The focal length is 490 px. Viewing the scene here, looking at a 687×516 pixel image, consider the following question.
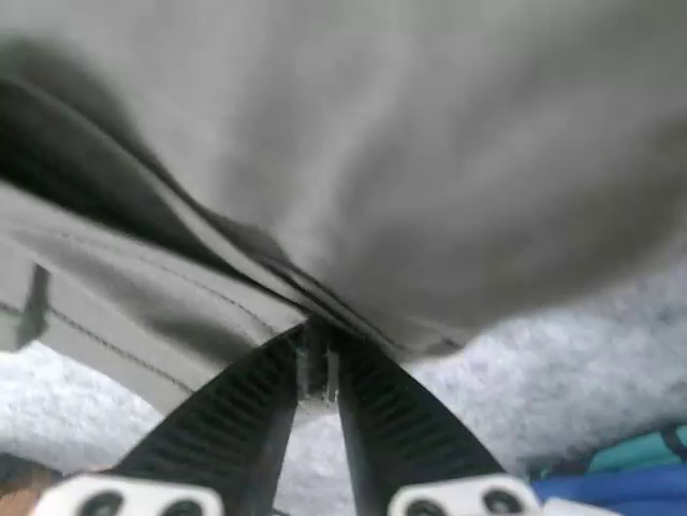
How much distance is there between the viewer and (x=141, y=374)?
0.154 metres

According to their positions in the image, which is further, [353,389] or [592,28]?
[353,389]

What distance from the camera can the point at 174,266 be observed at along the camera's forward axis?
0.117 m

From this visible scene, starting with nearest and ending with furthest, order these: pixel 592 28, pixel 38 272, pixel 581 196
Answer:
pixel 592 28 → pixel 581 196 → pixel 38 272

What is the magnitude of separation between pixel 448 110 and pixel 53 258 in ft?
0.318

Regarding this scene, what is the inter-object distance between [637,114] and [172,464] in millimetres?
102

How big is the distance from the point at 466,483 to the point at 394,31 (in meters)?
0.076

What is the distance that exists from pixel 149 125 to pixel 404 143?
0.054 meters

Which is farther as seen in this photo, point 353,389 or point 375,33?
point 353,389

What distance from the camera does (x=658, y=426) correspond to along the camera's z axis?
141 mm

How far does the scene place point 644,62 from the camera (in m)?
0.083

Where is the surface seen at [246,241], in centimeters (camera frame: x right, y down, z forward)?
(-2.3, -0.3, 12.0)

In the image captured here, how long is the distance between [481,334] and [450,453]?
0.048 m

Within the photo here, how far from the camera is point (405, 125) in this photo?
96mm

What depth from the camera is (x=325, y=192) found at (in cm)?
10.9

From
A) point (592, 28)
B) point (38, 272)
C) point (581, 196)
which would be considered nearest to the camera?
point (592, 28)

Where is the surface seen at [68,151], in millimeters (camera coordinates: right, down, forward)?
(-58, -22, 105)

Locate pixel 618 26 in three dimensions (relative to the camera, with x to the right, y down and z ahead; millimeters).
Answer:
(46, -37, 80)

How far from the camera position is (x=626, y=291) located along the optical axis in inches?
4.43

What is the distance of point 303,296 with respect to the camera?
0.121 m

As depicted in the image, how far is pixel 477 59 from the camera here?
0.281 ft

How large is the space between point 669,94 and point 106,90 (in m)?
0.107

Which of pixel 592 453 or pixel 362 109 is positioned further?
pixel 592 453
